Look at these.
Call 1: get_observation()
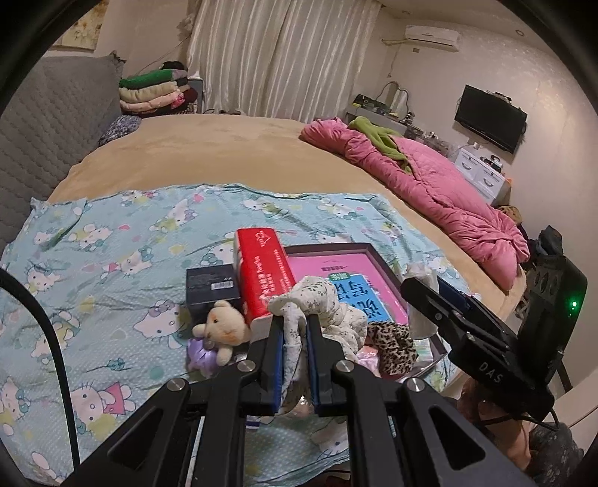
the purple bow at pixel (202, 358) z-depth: 10 inches
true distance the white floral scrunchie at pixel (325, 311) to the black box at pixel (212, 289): 9 inches
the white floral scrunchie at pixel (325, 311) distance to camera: 5 inches
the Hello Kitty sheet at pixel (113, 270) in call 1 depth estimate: 13 inches
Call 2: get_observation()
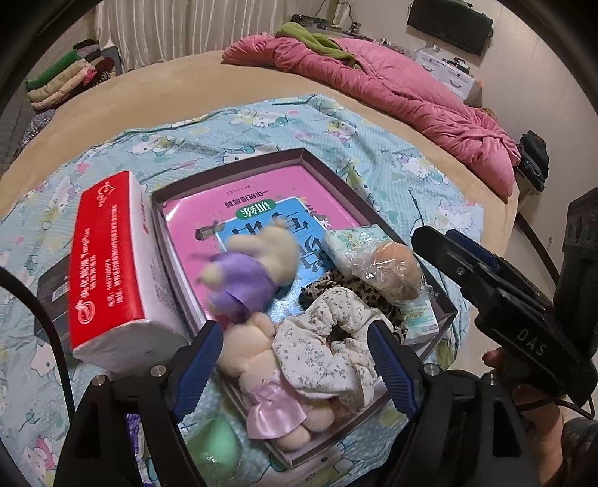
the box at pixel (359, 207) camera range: 11 inches
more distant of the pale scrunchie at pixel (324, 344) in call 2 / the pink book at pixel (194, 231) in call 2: the pink book
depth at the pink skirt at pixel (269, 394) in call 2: 5 inches
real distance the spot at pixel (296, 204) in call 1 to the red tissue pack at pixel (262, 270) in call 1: 14 inches
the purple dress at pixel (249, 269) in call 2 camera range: 7 inches
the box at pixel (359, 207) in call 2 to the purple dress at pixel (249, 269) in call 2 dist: 7 inches
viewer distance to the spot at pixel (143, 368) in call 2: 6 inches
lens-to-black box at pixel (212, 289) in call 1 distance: 12 inches
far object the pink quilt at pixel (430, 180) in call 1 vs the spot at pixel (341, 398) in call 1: the pink quilt at pixel (430, 180) in call 1
